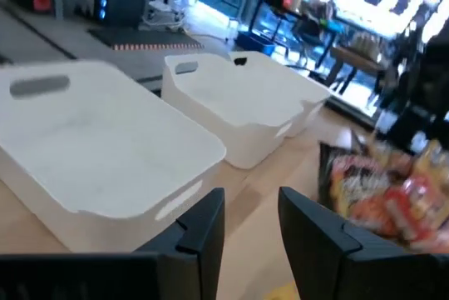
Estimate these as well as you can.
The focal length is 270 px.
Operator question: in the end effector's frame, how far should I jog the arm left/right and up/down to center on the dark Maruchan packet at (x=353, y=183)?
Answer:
right by 15.9 cm / down by 10.6 cm
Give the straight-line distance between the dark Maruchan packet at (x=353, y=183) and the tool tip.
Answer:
approximately 29.7 cm
